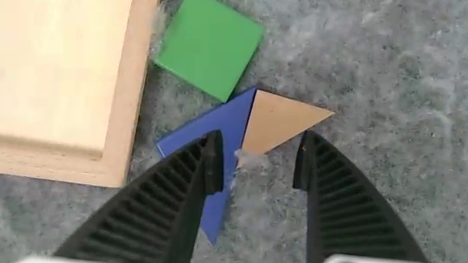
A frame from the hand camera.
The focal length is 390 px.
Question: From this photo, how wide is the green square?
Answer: About 36 mm.

